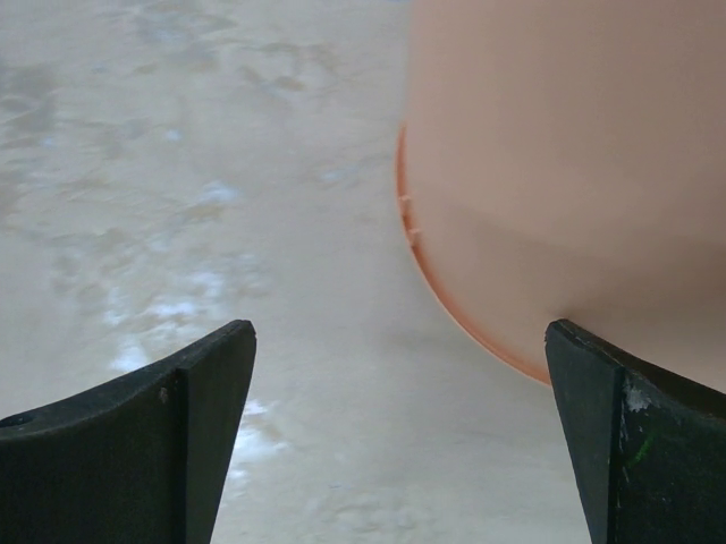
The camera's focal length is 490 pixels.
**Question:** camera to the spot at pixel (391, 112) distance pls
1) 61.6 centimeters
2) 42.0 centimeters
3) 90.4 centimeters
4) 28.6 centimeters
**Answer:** 4

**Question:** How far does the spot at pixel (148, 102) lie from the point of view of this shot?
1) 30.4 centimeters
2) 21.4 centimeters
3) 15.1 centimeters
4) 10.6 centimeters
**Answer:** 1

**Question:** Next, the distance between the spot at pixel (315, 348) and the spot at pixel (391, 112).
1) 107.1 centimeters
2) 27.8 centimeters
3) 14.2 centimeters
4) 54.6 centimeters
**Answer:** 3

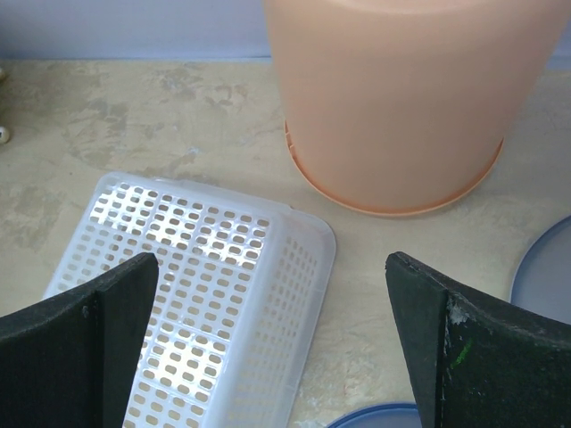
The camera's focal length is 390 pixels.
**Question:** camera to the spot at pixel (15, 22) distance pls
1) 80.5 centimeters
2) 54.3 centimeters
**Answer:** 2

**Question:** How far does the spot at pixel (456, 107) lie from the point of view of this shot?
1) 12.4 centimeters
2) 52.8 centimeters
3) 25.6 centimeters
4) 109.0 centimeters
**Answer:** 3

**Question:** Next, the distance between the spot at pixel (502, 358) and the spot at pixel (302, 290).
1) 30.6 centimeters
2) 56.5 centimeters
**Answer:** 1

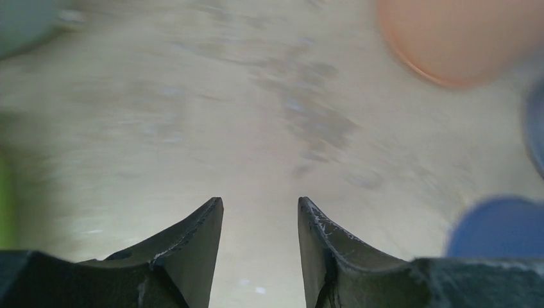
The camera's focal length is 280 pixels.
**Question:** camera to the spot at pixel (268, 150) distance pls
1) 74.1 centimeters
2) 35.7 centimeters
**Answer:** 2

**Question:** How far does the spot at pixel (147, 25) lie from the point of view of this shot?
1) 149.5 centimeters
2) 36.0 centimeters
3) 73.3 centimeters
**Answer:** 2

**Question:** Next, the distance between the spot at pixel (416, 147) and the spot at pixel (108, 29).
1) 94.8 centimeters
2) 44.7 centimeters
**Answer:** 2

